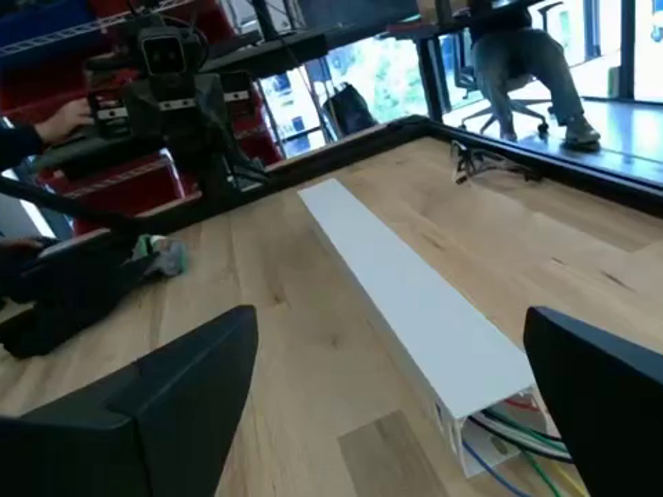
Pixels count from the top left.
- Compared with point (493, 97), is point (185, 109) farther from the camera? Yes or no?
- no
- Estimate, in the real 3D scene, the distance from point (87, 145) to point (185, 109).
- approx. 61 centimetres
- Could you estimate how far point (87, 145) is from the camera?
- approx. 102 centimetres
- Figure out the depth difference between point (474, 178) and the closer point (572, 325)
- approx. 46 centimetres
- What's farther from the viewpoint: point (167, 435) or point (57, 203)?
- point (57, 203)
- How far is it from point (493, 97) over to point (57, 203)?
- approx. 260 centimetres
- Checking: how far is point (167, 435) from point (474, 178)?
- approx. 54 centimetres
